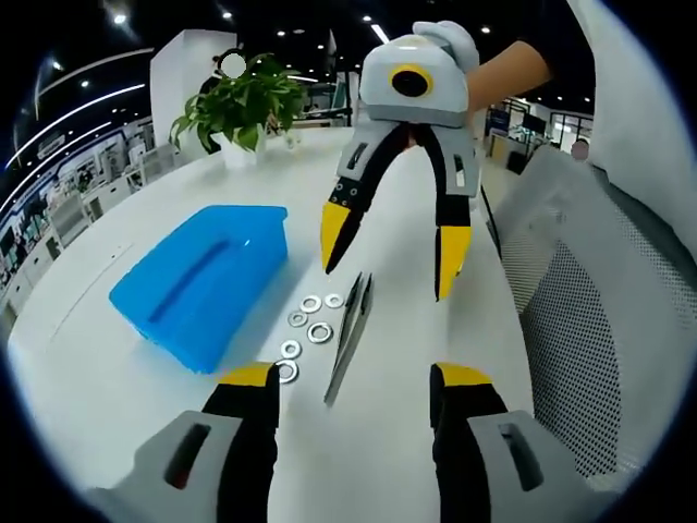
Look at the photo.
how far between pixel [539, 209] and pixel [266, 93]
[centimeters] Digits only.
62.6
Give the range difference of pixel [266, 93] relative to pixel [187, 210]. [centimeters] Digits only.
7.5
Work out how much farther pixel [345, 89] lies from the camera than pixel [375, 255] does. [centimeters] Digits only.
129.7
